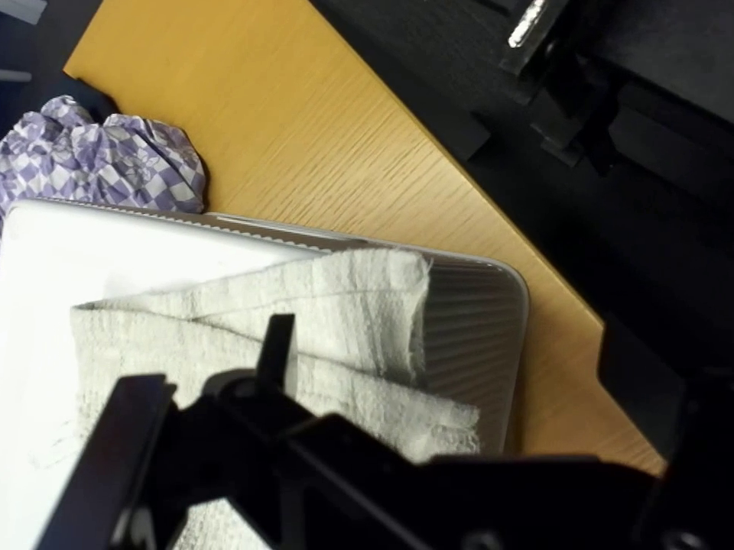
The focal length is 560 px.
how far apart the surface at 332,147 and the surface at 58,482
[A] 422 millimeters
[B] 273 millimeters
B
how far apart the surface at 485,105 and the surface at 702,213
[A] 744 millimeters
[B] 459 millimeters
B
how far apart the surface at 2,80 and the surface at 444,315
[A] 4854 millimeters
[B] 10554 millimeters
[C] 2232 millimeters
C
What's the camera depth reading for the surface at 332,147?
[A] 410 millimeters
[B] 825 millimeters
A
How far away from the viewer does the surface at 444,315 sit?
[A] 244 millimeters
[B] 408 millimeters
A
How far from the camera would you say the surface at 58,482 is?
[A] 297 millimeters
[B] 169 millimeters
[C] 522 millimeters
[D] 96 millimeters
A
